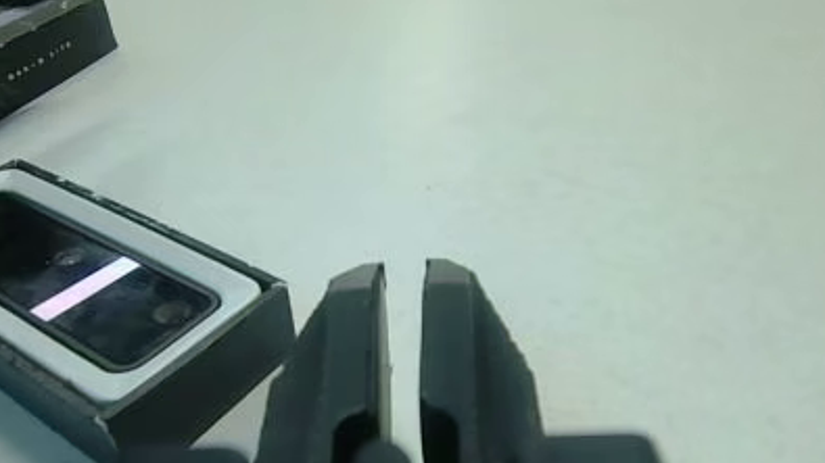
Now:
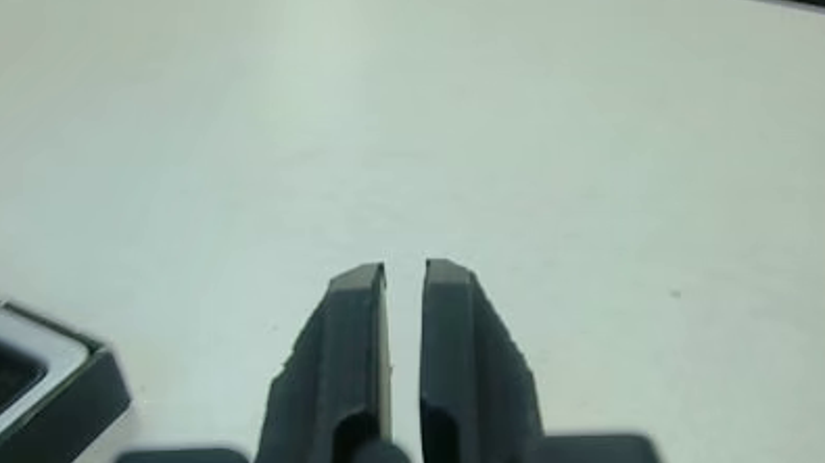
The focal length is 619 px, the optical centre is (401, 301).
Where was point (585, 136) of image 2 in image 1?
[779, 101]
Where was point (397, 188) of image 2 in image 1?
[565, 149]
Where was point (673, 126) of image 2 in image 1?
out of view
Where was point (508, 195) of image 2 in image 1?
[695, 158]
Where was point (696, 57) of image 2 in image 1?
out of view
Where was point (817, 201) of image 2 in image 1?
out of view
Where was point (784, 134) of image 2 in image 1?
out of view
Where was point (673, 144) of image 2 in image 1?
out of view
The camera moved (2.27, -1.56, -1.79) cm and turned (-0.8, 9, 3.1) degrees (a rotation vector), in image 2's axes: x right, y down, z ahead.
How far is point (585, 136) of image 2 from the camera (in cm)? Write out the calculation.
Same point in image 1: (779, 101)
Lens distortion: small
Without the rotation = (779, 101) rotated by (0.8, -9, -3.1) degrees = (647, 91)
Parallax in x = 647 − 585 = 62 px
Pixels from centre = 647 − 401 = 246 px
Depth = (focal length × move right − pixels from centre × move ahead) / parallax = (619 × 2.27 − 246 × (-1.79)) / 62 = (1405.13 − (-440.34)) / 62 = 1845.47 / 62 = 29.8 cm
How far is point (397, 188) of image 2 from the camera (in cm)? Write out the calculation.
Same point in image 1: (565, 149)
Lens distortion: small
Without the rotation = (565, 149) rotated by (0.8, -9, -3.1) degrees = (456, 138)
Parallax in x = 456 − 397 = 59 px
Pixels from centre = 456 − 401 = 55 px
Depth = (focal length × move right − pixels from centre × move ahead) / parallax = (619 × 2.27 − 55 × (-1.79)) / 59 = (1405.13 − (-98.45)) / 59 = 1503.58 / 59 = 25.5 cm
